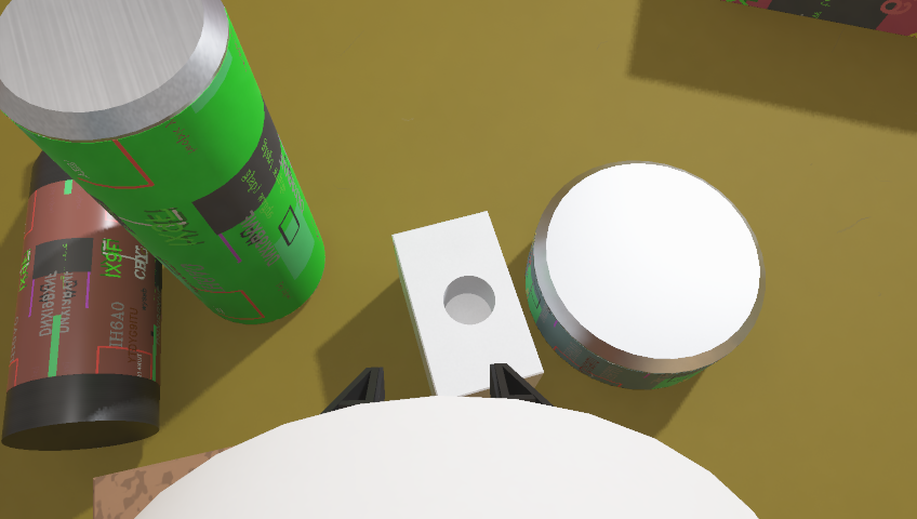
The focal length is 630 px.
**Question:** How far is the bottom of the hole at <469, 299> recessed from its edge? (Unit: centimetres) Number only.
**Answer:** 2

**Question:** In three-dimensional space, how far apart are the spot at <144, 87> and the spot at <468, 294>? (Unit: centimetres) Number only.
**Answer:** 13

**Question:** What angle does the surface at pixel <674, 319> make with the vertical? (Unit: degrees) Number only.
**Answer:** 90

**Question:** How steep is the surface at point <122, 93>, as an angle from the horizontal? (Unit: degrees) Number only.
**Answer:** 0

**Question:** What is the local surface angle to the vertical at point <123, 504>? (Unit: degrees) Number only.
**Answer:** 90

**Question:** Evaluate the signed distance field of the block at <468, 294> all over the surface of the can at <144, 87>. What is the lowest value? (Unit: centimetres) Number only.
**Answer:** 3

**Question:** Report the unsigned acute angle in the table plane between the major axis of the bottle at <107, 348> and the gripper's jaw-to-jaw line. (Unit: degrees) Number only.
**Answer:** 82

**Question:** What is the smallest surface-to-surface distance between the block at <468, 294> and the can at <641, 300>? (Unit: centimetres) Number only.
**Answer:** 1

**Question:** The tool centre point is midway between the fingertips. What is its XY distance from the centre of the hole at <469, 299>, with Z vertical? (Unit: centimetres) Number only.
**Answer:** 4

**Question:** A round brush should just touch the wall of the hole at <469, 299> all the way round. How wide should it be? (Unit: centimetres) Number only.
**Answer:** 2

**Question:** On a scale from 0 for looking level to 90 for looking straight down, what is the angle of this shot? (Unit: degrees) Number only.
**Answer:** 66

